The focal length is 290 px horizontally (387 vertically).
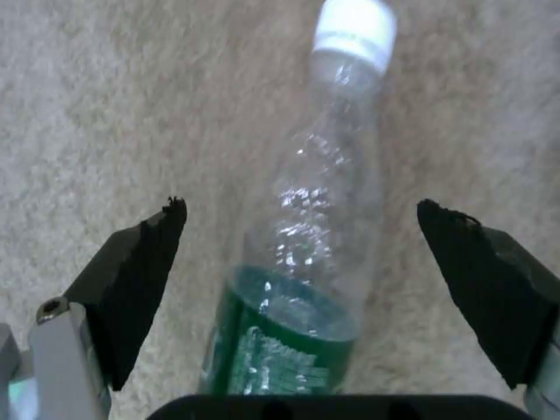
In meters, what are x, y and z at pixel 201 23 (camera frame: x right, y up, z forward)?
(-0.044, 0.077, 0.154)

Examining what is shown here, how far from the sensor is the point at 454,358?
0.16 m

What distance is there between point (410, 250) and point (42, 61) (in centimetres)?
23.0

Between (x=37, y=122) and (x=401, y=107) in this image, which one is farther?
(x=37, y=122)

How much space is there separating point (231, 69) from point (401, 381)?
162mm

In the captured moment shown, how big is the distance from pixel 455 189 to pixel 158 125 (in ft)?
0.54

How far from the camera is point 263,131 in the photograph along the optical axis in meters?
0.16

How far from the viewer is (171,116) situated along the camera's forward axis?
163mm

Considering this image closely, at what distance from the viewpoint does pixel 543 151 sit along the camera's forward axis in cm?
13.9

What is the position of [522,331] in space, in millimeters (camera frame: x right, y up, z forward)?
(63, -23, 74)

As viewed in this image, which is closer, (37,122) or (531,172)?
(531,172)

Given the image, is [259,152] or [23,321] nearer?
[259,152]

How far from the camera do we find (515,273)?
7.6 cm

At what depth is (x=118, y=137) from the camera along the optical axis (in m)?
0.17

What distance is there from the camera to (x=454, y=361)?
0.516 ft

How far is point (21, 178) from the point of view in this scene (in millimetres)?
183
